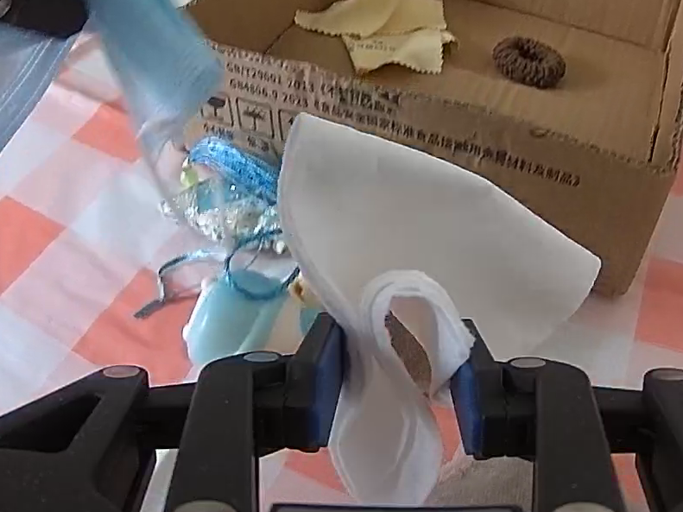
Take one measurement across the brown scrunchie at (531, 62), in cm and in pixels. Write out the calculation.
Actual size: about 4.7 cm
Edge pixels: (492, 51), (565, 72)
Apparent size = sqrt((565 - 492)^2 + (72 - 51)^2) = 76 px
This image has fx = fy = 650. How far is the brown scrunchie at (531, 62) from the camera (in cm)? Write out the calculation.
Distance = focal length * actual size / apparent size = 650 * 4.7 / 76 = 40.2 cm
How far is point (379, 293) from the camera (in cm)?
13.6
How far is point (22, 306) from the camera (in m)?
0.26
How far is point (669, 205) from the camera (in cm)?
33.2
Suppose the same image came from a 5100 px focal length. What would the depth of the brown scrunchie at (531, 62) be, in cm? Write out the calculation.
Distance = focal length * actual size / apparent size = 5100 * 4.7 / 76 = 315.4 cm
